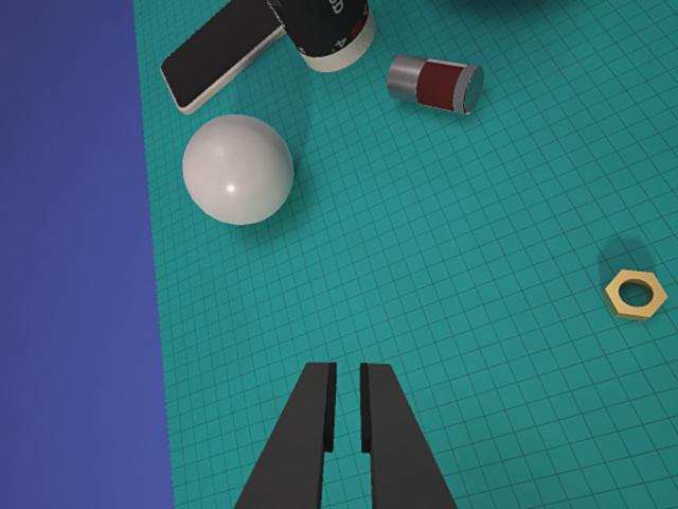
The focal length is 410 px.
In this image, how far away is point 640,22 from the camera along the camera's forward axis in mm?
222

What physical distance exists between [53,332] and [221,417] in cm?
143.5

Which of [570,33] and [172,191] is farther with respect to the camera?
[172,191]

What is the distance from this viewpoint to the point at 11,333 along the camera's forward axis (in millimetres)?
1461

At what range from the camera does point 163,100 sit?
0.37m

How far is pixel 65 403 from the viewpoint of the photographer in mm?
1255

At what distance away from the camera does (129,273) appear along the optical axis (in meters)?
1.32

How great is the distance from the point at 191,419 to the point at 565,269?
0.23m

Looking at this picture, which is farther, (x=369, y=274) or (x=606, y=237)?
(x=369, y=274)

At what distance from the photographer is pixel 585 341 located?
18.8cm

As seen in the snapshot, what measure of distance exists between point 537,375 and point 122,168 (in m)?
1.61

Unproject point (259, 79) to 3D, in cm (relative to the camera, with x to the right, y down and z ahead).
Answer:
(-6.3, -13.8, 32.7)

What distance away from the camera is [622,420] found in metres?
0.17

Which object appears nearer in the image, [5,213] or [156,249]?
[156,249]

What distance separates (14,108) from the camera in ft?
6.45

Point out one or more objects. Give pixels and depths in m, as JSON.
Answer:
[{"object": "phone", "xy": [219, 52], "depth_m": 0.343}, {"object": "battery", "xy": [435, 83], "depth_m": 0.232}, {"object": "ball", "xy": [237, 169], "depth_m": 0.226}, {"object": "nut", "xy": [641, 282], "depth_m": 0.180}]

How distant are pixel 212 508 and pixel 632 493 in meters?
0.21

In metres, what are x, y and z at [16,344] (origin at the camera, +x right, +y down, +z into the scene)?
(-1.114, 0.309, 1.431)
